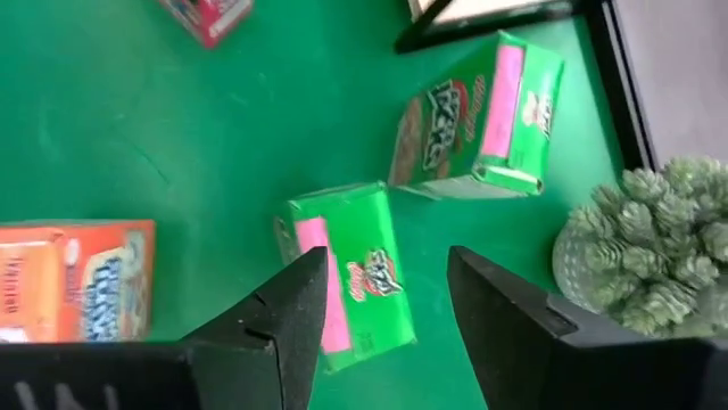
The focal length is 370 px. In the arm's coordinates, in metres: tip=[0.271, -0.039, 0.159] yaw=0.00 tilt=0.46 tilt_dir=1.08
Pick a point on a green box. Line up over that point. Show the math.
Green box: at (346, 279)
Where the gripper would land: (368, 254)
Offset right in the image: about -0.009 m
Offset up in the image: about -0.009 m
Image right, in the arm's axes = (cos(yaw), sin(yaw)) = (cos(0.00), sin(0.00)) = (1.000, 0.000)
Image up, in the arm's axes = (-sin(yaw), cos(yaw)) = (0.000, 1.000)
Move = offset right * image right + offset up * image up = -0.009 * (1.000, 0.000) + (-0.009) * (0.000, 1.000) = (-0.009, -0.009) m
New position = tip + move = (0.271, -0.039) + (-0.009, -0.009) = (0.262, -0.048) m
Length of the move = sqrt((-0.009)^2 + (-0.009)^2) = 0.013 m
Lined up already (within 0.02 m)? 0.013 < 0.02, so yes
